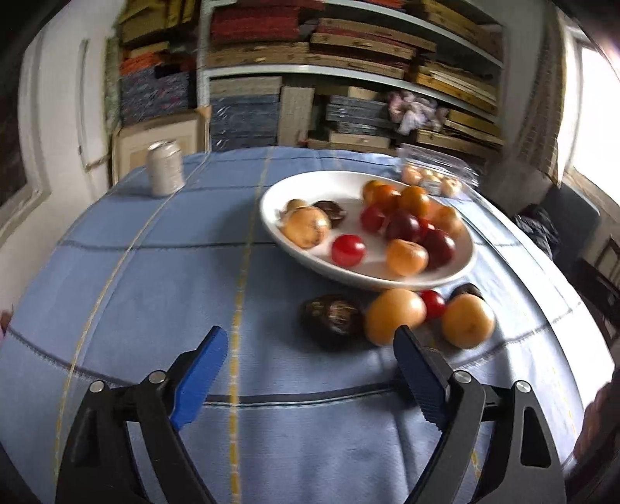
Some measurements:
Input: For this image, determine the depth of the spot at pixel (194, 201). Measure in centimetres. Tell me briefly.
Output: Looks like 33.0 centimetres.
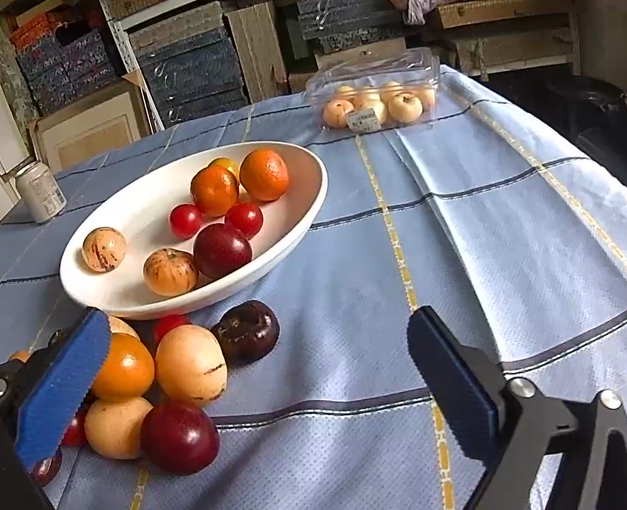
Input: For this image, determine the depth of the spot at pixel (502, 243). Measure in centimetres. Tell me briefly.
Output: Looks like 23.6 centimetres.
